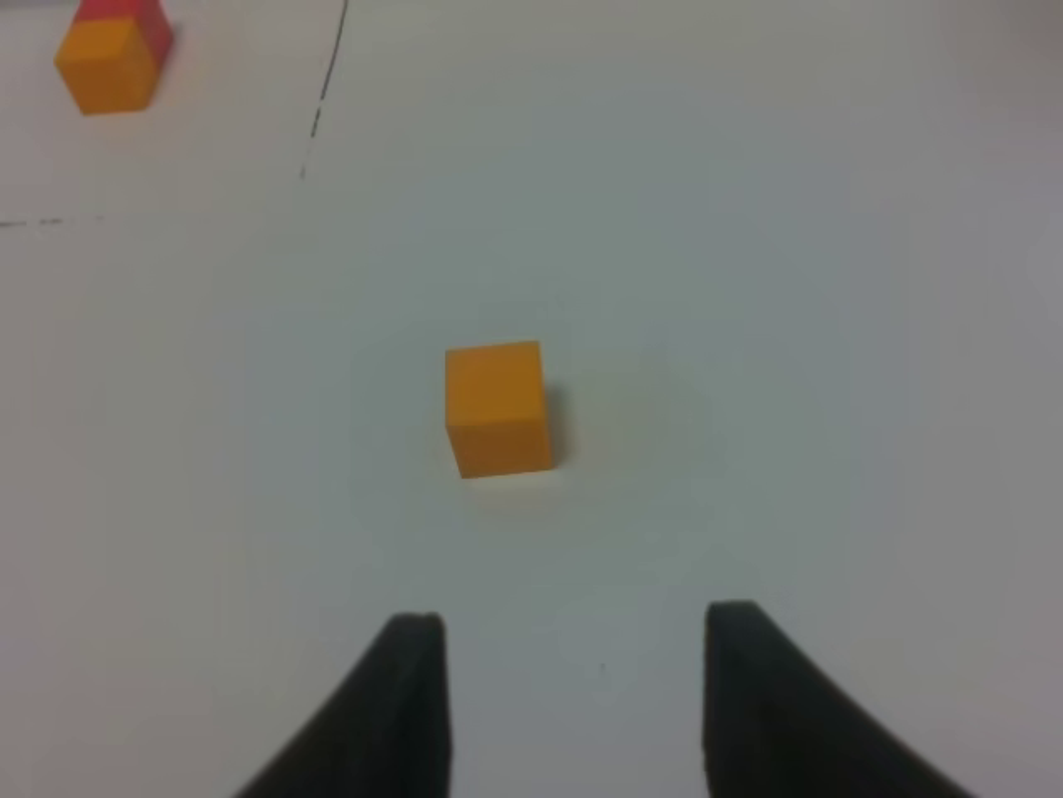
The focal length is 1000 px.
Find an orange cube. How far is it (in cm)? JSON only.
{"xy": [495, 408], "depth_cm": 39.0}
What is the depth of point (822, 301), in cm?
46.2
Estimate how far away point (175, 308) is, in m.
0.50
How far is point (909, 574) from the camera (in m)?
0.37
